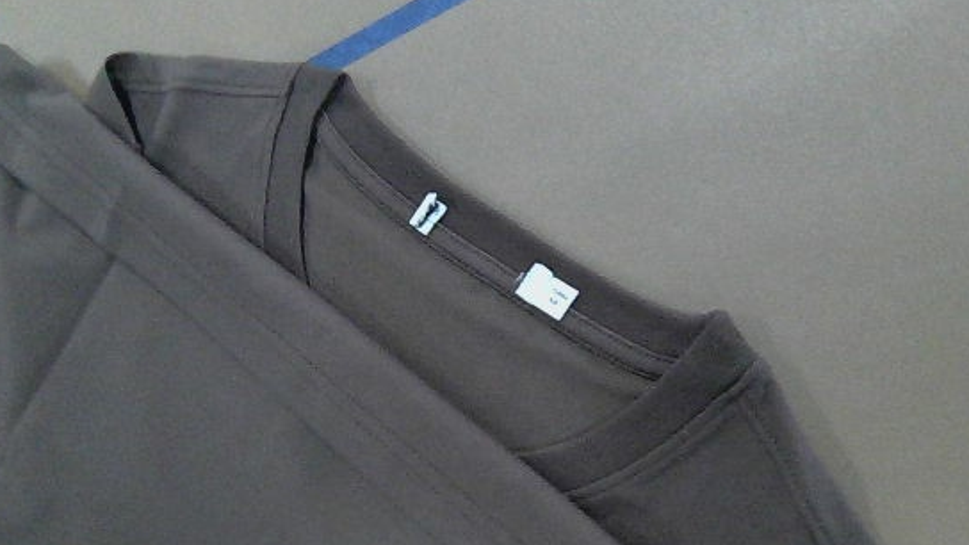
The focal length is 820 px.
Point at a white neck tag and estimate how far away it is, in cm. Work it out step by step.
Pixel: (542, 287)
Opposite edges: (524, 276), (569, 306)
Apparent size = √((569 - 524)² + (306 - 276)²) = 54 px
Real size ≈ 1.9 cm
Depth = focal length · real size / apparent size = 820 · 1.9 / 54 = 28.9 cm
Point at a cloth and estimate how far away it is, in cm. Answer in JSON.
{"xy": [335, 531], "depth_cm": 30.7}
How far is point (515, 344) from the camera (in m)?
0.288
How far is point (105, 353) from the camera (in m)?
0.342
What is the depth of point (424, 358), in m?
0.298
